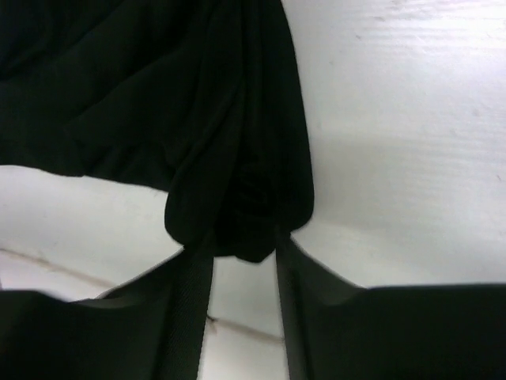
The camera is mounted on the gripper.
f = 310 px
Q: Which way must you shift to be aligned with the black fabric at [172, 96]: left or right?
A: Left.
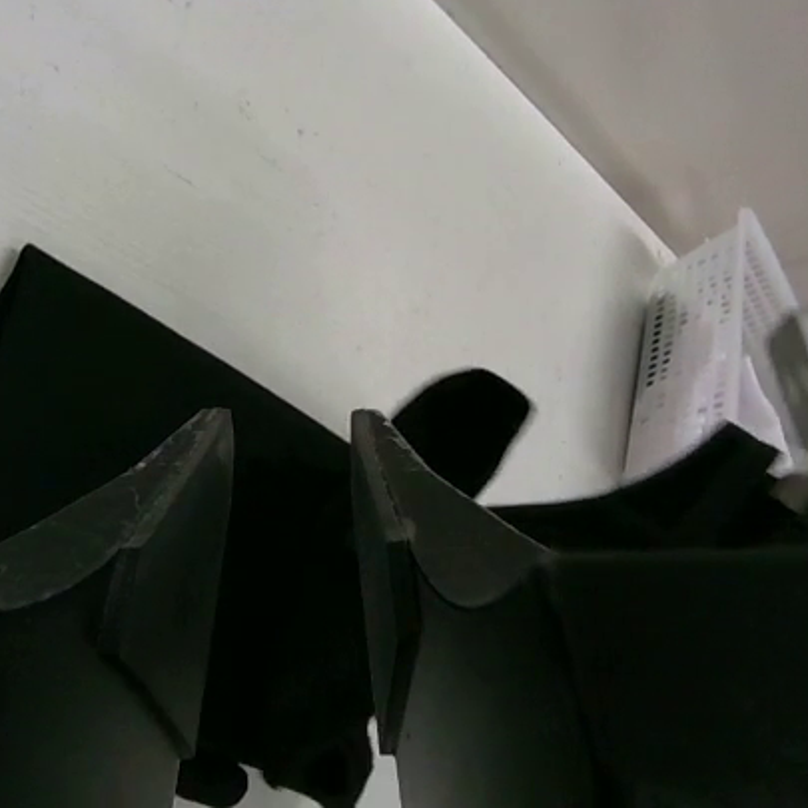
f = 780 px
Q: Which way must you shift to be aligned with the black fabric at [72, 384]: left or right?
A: Left.
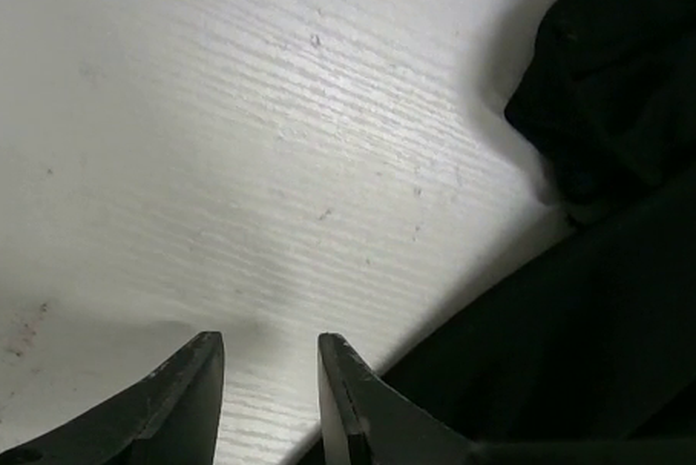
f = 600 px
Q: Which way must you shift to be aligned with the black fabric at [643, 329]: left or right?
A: Right.
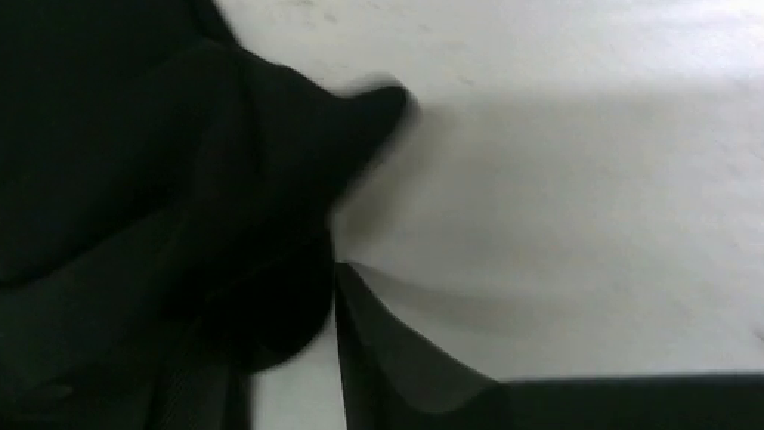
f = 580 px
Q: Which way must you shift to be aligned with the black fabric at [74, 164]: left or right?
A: Left.
